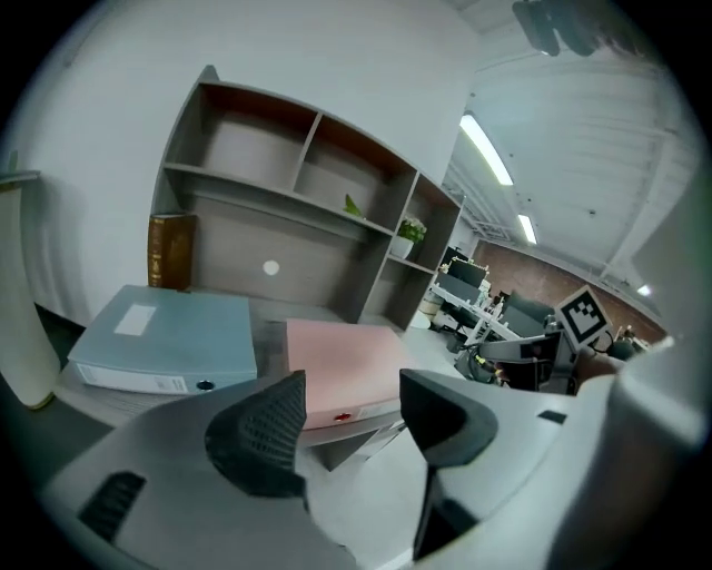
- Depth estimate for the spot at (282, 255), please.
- 509 mm
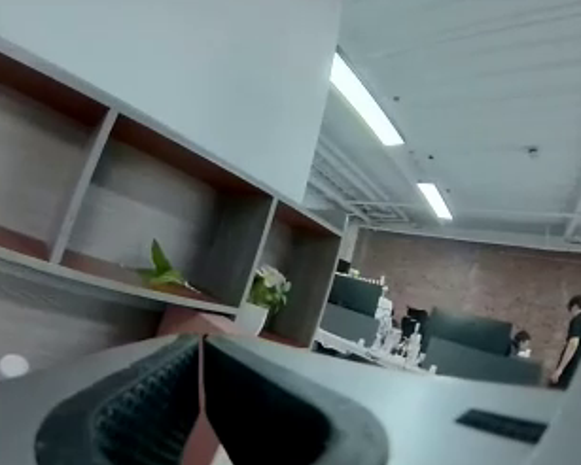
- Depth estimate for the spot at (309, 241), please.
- 751 mm
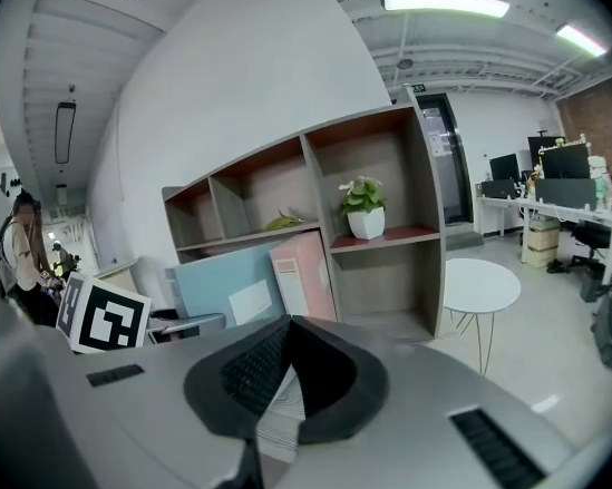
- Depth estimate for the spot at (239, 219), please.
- 551 mm
